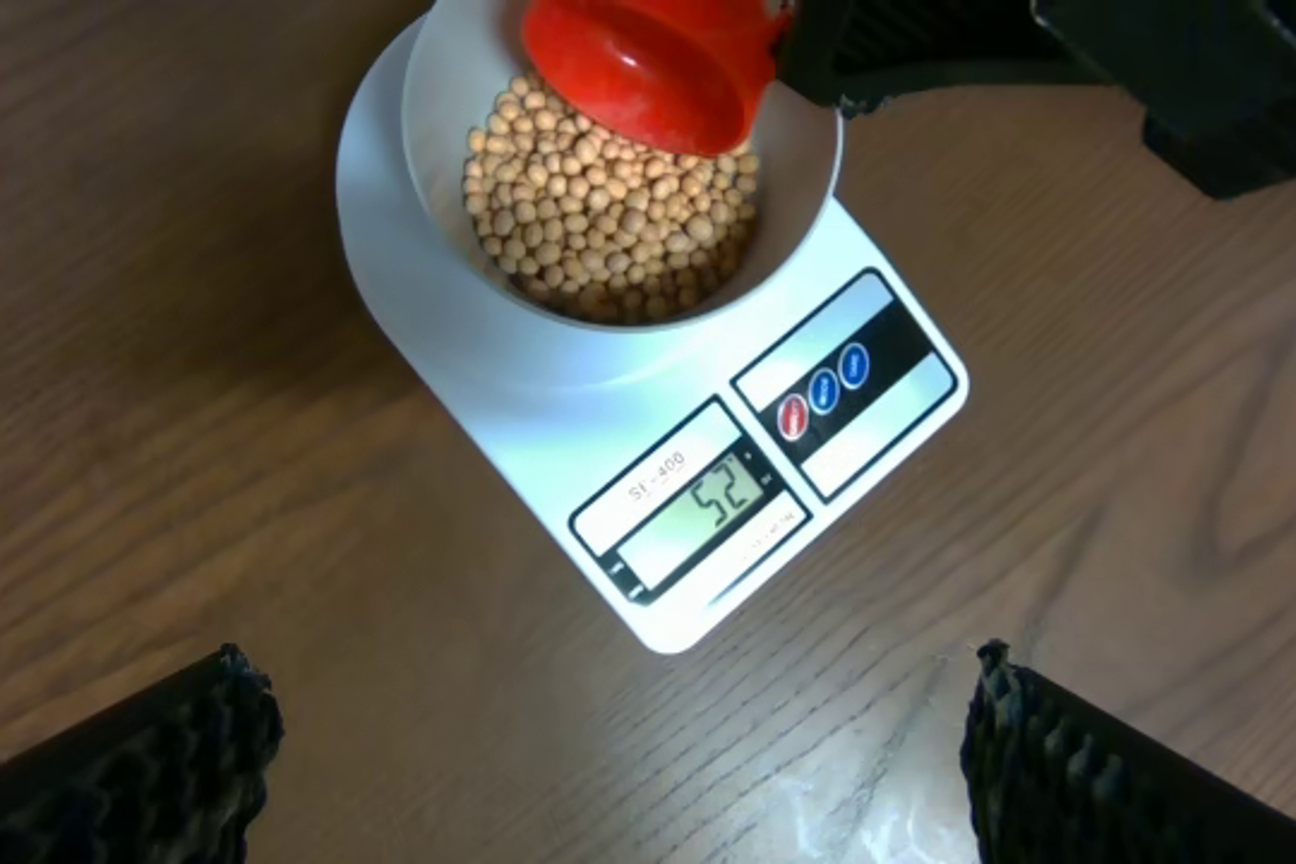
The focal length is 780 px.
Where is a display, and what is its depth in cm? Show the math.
Location: (721, 495)
Edges: (634, 570), (748, 471)
Span in the image = sqrt((748 - 634)^2 + (570 - 471)^2) = 151 px
Physical span ≈ 5.2 cm
Distance = focal length * physical span / span in the image = 780 * 5.2 / 151 = 26.9 cm
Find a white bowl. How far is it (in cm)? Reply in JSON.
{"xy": [469, 56], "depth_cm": 22.8}
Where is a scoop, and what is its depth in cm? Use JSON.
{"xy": [661, 63], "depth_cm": 20.2}
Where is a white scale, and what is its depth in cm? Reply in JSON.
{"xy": [687, 440], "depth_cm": 26.5}
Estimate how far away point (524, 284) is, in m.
0.24
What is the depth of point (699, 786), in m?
0.27
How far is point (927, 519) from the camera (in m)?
0.29
